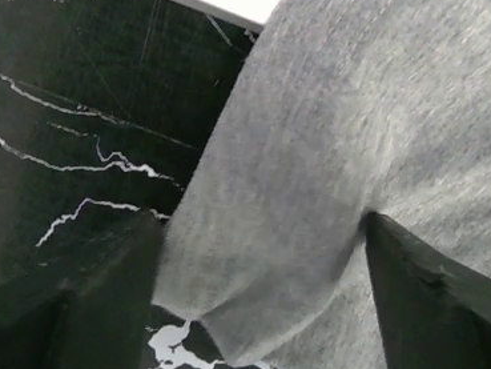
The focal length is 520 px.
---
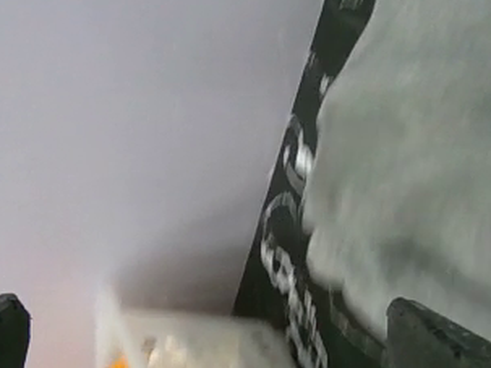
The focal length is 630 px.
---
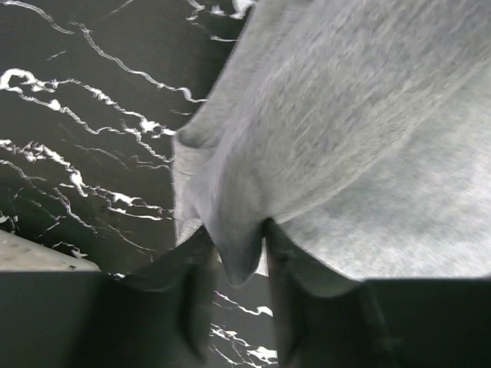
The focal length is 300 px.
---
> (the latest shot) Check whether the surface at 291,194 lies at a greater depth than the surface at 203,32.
No
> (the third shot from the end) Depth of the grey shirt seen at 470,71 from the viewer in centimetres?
About 11.1 cm.
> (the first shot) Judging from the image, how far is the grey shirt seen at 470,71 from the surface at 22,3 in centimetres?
Straight line: 11.4 cm.
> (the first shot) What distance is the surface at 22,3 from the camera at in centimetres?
It's 13.7 cm away.
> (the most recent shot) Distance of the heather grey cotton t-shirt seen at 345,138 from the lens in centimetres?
It's roughly 12.1 cm from the lens.
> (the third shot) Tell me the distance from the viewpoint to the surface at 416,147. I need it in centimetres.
The surface at 416,147 sits about 12.5 cm away.
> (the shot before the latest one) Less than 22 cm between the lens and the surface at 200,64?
No
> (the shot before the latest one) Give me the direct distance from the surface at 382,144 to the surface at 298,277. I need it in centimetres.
Estimated: 15.0 cm.
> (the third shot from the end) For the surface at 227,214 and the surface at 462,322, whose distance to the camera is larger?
The surface at 227,214.
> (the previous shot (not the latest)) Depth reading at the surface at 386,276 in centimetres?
Approximately 25.1 cm.
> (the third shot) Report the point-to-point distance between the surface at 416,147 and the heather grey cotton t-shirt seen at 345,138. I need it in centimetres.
They're about 3.2 cm apart.
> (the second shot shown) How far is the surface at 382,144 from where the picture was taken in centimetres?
Looks like 23.1 cm.
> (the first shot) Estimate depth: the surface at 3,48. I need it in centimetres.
The depth is 14.0 cm.
